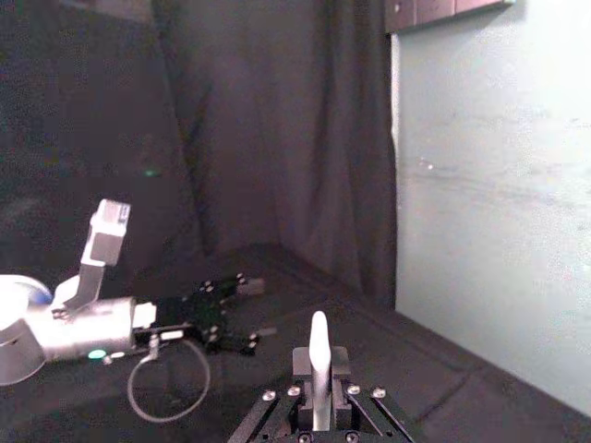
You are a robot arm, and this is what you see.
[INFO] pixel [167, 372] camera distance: 50.3cm
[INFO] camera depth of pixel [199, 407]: 44.1cm
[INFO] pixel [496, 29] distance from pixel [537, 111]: 16.9cm
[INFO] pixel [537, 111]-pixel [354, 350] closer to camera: Pixel [354, 350]
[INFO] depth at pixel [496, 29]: 65.7cm
